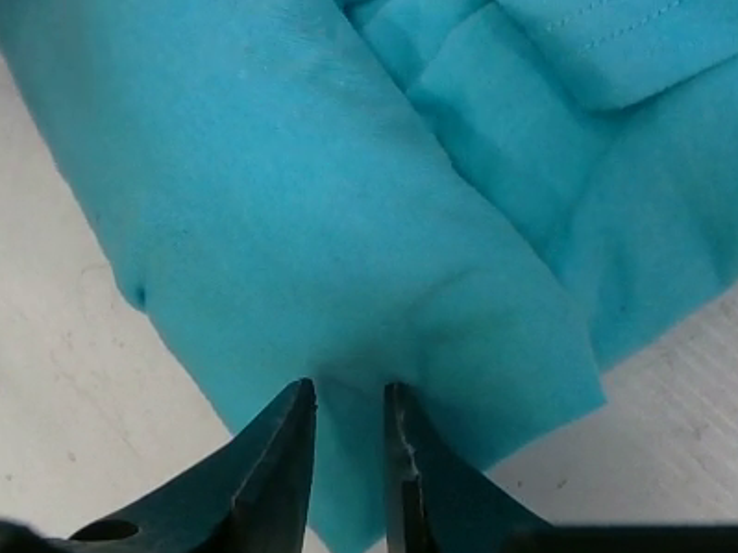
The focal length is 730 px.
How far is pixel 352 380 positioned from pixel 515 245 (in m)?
0.043

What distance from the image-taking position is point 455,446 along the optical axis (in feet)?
0.470

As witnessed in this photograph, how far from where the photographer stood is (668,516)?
0.161m

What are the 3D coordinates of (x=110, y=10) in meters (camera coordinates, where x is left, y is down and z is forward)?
(0.057, -0.059, 0.164)

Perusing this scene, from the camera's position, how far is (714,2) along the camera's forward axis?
0.131 m

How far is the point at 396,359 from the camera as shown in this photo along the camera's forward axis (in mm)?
144

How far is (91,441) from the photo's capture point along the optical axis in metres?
0.247

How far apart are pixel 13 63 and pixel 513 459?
167 mm

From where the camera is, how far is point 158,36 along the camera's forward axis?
157mm

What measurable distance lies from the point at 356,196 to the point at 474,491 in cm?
7.1

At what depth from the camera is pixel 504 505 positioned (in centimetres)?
8.3

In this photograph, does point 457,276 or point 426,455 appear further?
point 457,276

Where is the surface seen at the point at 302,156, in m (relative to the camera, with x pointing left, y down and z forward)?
(0.013, -0.024, 0.146)

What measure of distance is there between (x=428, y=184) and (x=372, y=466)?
0.061m

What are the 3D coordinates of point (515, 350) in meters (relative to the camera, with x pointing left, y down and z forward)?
(-0.028, 0.014, 0.136)

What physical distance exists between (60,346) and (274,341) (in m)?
0.131

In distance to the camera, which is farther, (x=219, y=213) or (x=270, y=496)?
(x=219, y=213)

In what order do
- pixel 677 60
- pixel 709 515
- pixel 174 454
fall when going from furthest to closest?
pixel 174 454
pixel 709 515
pixel 677 60

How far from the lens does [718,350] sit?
0.505 feet

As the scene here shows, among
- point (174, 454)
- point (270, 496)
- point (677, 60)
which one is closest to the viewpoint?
point (270, 496)

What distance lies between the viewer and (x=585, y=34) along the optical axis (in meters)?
0.137

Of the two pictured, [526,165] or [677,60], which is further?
[526,165]

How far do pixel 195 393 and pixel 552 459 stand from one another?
0.364ft
